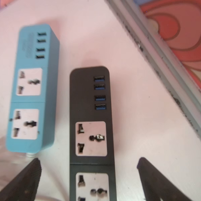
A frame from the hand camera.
### how much the gripper must go left-right, up-down and front-back for touching the black power strip at 90,97? (Unit: centimetres) Just the number. Positive means right and up and forward.
0.0, 3.1, 6.0

### How far forward along the gripper's axis does the blue power strip at 32,84 sit relative to the gripper's fingertips? (Unit: centimetres) Just the number.
8.2

### Estimate how far the blue power strip at 32,84 sits to the left or right of the gripper tips. (Unit: centimetres) Just the number. Count right as positive.
-7.7

